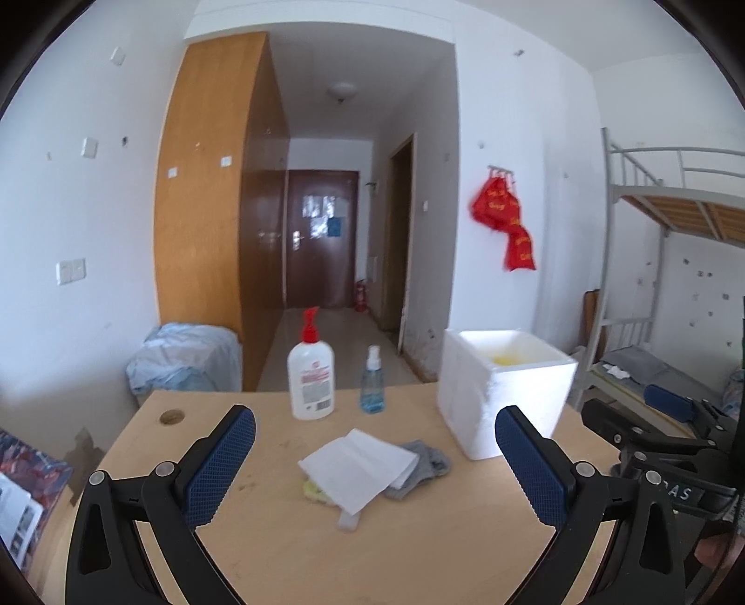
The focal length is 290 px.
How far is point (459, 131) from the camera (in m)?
1.403
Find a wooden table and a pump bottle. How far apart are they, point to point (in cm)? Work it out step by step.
Wooden table: at (466, 549), depth ≈ 24.1 cm
Pump bottle: at (311, 379), depth ≈ 46.3 cm
Offset in the image plane ≈ 26.9 cm
Depth offset = 46.3 - 24.1 = 22.2 cm
Straight-line distance = sqrt(offset in the image plane^2 + depth offset^2) = sqrt(26.9^2 + 22.2^2) = 34.9 cm
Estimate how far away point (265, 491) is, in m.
0.319
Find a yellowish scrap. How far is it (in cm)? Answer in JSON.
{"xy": [314, 490], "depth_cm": 32.2}
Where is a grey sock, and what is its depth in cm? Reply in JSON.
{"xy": [425, 466], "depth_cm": 36.5}
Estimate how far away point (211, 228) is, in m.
1.385
